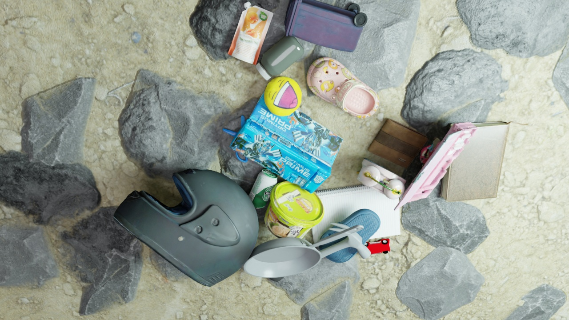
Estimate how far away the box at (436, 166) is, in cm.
97.6
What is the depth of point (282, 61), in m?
0.895
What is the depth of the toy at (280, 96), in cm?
96.3
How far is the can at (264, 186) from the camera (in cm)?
106.0
